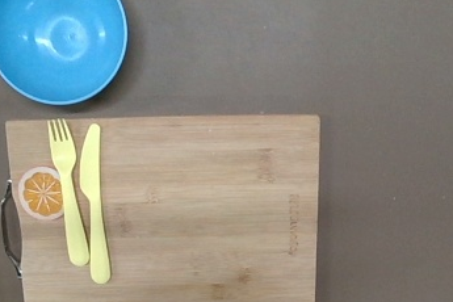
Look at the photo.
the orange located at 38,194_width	0.047 metres
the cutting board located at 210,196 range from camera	0.546 metres
